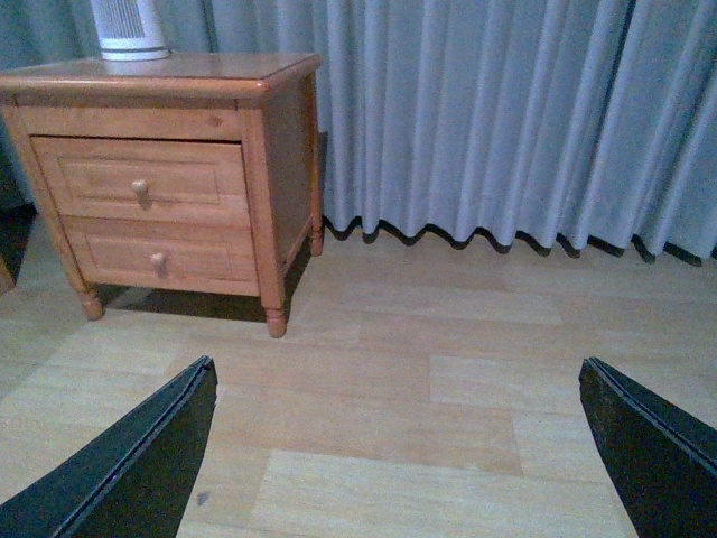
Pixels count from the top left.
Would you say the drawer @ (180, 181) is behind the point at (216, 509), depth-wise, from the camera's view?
Yep
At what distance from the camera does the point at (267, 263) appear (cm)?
Approx. 81.3cm
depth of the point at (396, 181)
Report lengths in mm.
Approx. 1161mm
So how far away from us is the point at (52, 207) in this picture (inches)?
Approx. 31.8in
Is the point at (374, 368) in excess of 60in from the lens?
Nope
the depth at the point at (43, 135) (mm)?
Approx. 747mm
